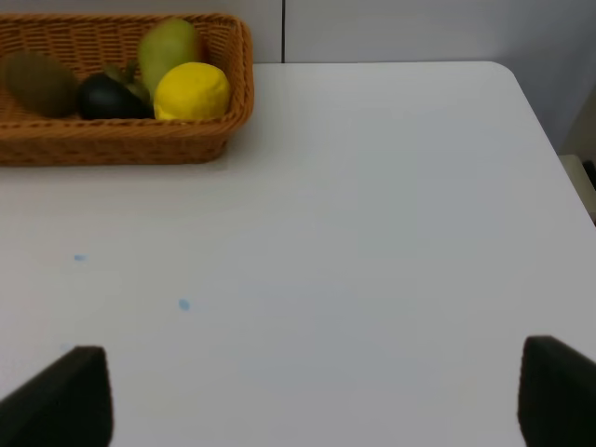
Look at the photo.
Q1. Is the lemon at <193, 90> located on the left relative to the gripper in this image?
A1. Yep.

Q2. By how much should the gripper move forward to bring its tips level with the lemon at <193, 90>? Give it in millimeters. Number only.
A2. 417

